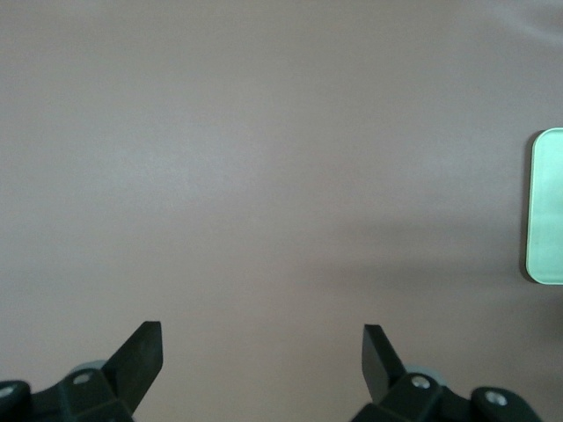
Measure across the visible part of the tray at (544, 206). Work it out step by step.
Actual size ≈ 26.0 cm
Edges: (542, 131), (542, 283)
Size in the image = 283 − 131 = 152 px
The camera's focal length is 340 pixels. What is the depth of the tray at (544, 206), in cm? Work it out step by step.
Depth = focal length × actual size ÷ size in the image = 340 × 26.0 ÷ 152 = 58.2 cm
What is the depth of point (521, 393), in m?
0.60
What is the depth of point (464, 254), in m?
0.59
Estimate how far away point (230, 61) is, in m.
0.59
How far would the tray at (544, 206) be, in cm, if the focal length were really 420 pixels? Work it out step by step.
Depth = focal length × actual size ÷ size in the image = 420 × 26.0 ÷ 152 = 71.8 cm
